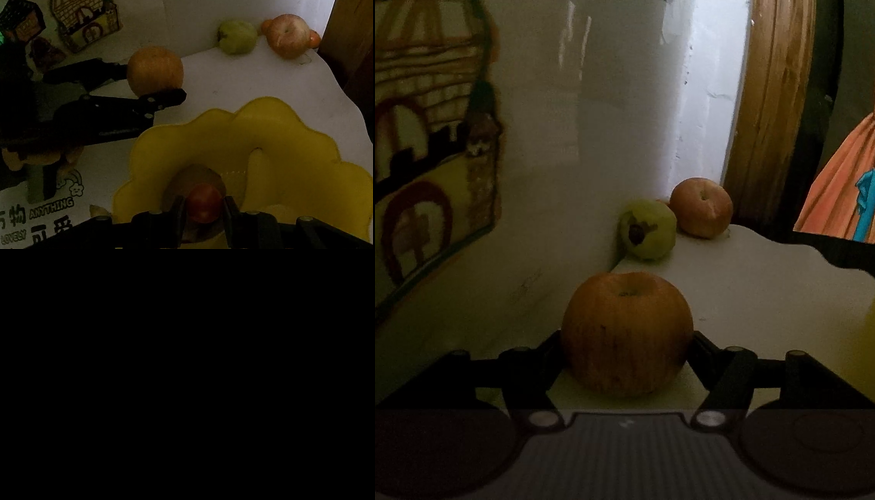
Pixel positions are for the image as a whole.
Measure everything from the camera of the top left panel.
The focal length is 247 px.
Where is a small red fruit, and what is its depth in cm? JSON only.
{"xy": [204, 202], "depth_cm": 13.6}
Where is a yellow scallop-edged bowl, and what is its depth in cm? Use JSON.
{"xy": [317, 154], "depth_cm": 19.6}
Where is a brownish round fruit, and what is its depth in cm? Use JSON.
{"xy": [181, 180], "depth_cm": 22.5}
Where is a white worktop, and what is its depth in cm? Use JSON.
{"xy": [267, 81], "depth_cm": 33.5}
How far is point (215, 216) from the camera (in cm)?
13.7
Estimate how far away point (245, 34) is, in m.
0.327
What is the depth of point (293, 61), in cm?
34.5
